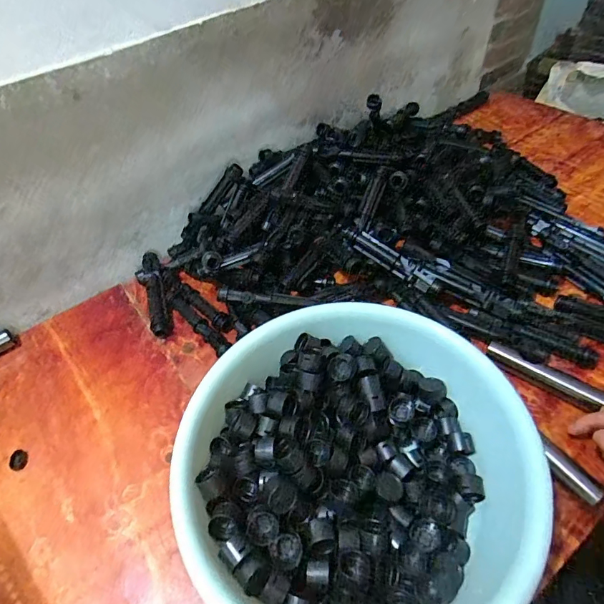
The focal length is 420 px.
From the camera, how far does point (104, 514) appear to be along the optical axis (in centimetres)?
42.6

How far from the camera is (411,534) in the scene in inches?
14.41

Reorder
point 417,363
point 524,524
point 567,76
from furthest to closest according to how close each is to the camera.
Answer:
point 567,76
point 417,363
point 524,524

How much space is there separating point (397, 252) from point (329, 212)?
0.12m

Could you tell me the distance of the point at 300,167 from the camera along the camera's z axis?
2.018 feet

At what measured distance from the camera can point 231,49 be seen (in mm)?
547

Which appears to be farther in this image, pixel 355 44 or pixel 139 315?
pixel 355 44

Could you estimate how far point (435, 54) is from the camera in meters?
0.74

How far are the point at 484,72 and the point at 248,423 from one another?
3.011ft

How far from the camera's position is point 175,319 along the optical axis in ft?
1.89

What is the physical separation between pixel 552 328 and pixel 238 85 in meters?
0.52

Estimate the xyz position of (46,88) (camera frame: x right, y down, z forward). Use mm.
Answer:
(-275, -231, 449)

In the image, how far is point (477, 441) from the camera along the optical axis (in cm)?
40.7

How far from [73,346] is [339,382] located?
37.7 centimetres

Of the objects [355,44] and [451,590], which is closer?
[451,590]

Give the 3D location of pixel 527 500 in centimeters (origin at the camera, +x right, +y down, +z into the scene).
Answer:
(17.9, 15.8, 33.8)

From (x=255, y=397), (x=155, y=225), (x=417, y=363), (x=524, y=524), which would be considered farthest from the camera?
(x=155, y=225)

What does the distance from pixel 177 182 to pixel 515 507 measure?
55.5 centimetres

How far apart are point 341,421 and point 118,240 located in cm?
41.4

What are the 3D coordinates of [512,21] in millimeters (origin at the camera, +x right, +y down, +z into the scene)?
(438, -587, 866)

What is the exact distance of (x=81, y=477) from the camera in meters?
0.45

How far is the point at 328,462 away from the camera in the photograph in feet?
1.26

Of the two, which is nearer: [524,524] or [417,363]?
[524,524]
